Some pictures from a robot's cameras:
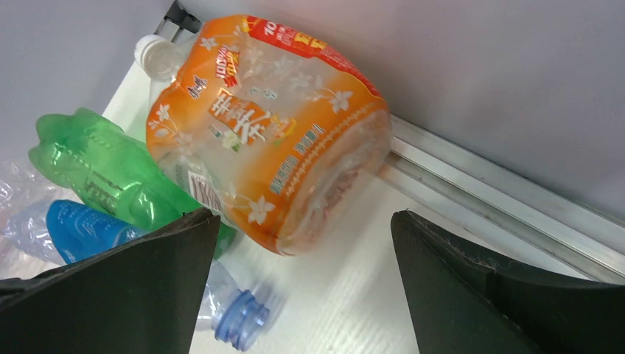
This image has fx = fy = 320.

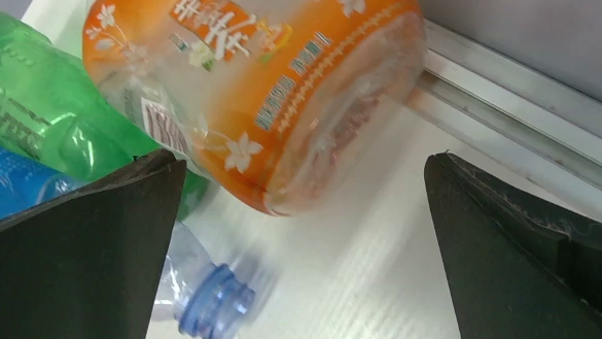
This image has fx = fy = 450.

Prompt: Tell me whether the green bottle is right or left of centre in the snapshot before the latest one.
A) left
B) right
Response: A

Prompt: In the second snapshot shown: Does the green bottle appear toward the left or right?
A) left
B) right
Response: A

